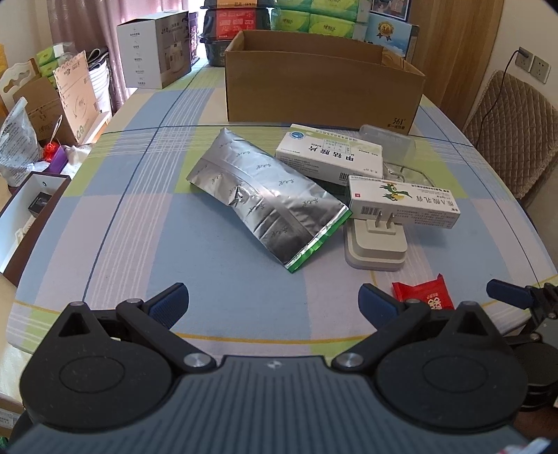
Which of the two, the foil bag at (267, 199) or the point at (92, 109), is further from the camera?
Answer: point at (92, 109)
Next: the point at (256, 83) or the point at (218, 167), which is closer to the camera?
Answer: point at (218, 167)
is the point at (452, 211) further away than 300 millimetres from cam
(Y/N)
Answer: N
